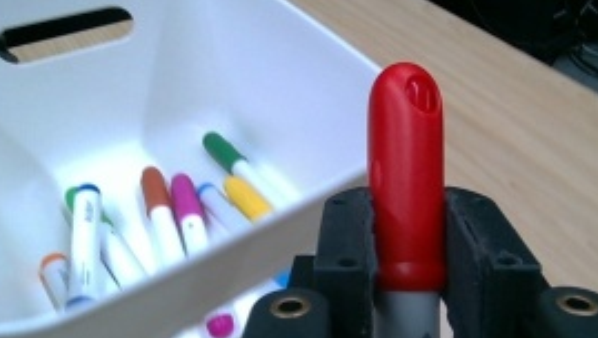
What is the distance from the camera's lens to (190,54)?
0.378 metres

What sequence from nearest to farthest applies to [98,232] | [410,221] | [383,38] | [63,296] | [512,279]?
[512,279] < [410,221] < [63,296] < [98,232] < [383,38]

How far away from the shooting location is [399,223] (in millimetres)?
95

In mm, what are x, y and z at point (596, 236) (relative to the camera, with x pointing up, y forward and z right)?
(-50, 327, 219)

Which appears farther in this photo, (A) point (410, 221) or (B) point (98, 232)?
(B) point (98, 232)

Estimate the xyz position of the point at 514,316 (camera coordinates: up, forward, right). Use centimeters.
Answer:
(-2.3, 7.0, 3.3)

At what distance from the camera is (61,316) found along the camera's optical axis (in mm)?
132

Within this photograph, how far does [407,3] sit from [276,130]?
1.173 ft

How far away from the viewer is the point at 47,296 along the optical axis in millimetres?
298

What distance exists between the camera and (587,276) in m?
0.302

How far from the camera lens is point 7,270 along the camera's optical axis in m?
0.283

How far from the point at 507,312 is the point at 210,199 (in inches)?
11.22

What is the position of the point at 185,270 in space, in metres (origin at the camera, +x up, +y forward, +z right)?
(-0.030, 0.145, -0.032)

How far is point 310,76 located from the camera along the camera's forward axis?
27.9 centimetres

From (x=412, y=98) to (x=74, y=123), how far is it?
330 mm

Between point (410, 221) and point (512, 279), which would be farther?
point (410, 221)

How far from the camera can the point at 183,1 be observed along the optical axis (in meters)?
0.356

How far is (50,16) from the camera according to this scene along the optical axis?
328 mm

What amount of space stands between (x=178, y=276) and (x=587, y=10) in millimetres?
2096

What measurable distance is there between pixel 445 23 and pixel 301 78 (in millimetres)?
355

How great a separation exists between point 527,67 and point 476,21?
1285 millimetres

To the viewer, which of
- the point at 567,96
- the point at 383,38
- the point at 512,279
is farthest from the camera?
the point at 383,38
